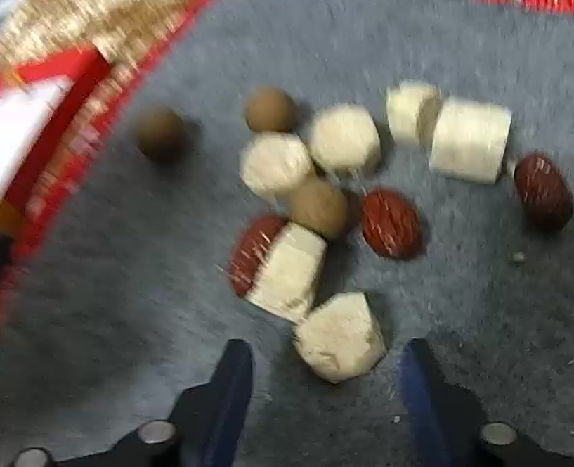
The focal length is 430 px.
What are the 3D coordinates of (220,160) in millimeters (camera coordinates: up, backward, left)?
(32, -184, 29)

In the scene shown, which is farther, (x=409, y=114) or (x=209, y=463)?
(x=409, y=114)

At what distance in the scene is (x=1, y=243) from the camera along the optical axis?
0.137 meters

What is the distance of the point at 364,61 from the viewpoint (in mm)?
184

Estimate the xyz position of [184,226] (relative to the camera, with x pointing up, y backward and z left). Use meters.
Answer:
(0.003, -0.174, 0.042)

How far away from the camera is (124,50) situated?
25.7 centimetres

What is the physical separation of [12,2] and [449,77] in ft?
2.031

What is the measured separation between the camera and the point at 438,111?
148mm

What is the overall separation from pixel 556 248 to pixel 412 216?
5.2cm

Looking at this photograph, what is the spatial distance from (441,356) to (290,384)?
0.048 metres

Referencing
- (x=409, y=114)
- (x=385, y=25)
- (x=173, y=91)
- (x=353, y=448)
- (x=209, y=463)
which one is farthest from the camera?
(x=173, y=91)

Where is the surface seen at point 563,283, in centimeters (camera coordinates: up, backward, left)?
(-1.6, -12.1, -9.1)

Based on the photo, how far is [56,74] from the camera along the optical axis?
26.2cm

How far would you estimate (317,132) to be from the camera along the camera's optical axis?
0.160 metres

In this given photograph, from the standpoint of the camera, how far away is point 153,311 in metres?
0.158

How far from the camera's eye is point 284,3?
0.217m

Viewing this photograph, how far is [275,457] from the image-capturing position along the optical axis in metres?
0.118

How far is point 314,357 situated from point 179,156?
112 mm

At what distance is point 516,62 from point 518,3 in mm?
43

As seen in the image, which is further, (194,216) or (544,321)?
(194,216)

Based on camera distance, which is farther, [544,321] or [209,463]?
[544,321]

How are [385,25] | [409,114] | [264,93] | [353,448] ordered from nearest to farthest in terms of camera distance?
[353,448], [409,114], [264,93], [385,25]

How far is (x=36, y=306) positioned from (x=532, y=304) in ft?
0.647
